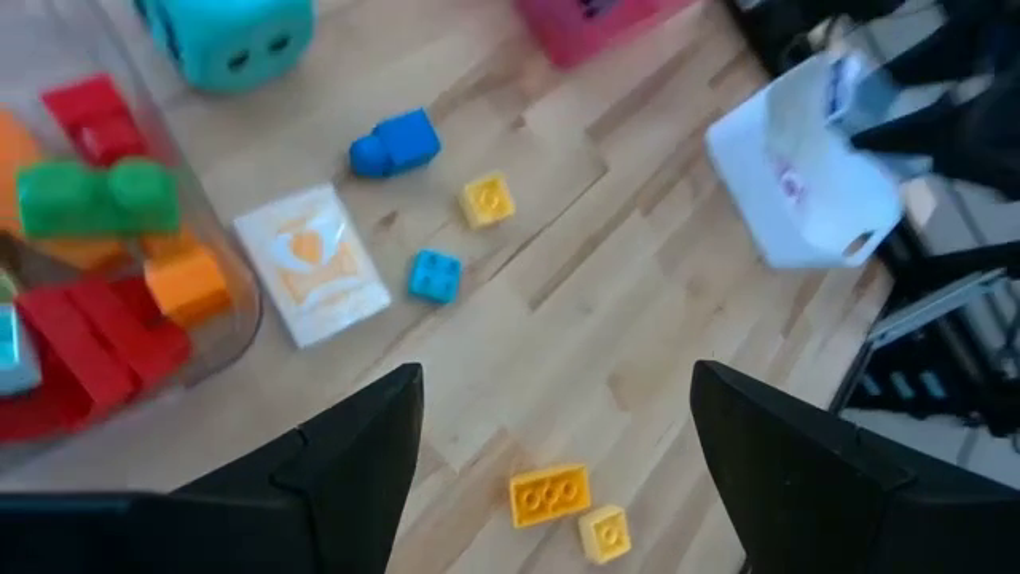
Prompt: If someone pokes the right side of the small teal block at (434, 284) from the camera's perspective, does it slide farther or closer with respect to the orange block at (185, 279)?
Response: closer

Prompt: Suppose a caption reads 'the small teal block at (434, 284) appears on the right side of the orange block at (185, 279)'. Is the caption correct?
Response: yes

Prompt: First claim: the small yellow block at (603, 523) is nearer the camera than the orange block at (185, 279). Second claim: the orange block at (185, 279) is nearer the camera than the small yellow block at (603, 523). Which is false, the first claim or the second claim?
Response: the first claim

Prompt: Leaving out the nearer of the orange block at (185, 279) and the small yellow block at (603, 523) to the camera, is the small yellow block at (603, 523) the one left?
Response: yes

